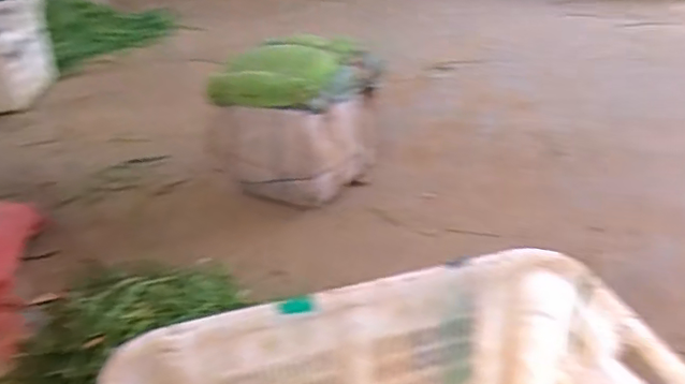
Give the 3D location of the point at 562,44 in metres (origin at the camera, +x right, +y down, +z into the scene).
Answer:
(0.924, -0.622, 2.672)

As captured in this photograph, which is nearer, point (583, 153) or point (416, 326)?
point (416, 326)

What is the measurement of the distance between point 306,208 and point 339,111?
27.6 centimetres

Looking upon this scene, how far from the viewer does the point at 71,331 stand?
51.09 inches

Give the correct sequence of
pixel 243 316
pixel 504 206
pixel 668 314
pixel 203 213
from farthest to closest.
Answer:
pixel 203 213
pixel 504 206
pixel 668 314
pixel 243 316

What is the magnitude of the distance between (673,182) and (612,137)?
266 millimetres

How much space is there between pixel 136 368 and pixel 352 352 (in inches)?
11.80

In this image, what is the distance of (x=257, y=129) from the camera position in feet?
5.452

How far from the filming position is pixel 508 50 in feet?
8.675

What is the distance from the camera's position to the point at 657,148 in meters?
1.782

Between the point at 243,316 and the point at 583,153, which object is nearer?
the point at 243,316

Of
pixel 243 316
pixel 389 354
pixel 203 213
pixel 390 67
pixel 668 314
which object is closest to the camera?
pixel 243 316

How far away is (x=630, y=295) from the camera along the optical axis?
134.1 cm

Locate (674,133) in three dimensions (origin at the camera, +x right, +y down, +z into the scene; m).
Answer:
(0.951, -0.168, 1.817)

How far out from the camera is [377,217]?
1.597 m

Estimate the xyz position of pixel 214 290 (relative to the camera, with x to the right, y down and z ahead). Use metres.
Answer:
(-0.277, 0.212, 1.369)

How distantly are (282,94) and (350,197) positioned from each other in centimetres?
32.0

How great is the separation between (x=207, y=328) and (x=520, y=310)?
1.560 feet

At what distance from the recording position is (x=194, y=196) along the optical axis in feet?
6.037

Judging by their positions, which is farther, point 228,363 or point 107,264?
point 107,264

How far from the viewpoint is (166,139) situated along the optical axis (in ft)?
6.028

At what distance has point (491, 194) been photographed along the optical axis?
1692 mm

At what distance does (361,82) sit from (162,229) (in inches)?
27.06
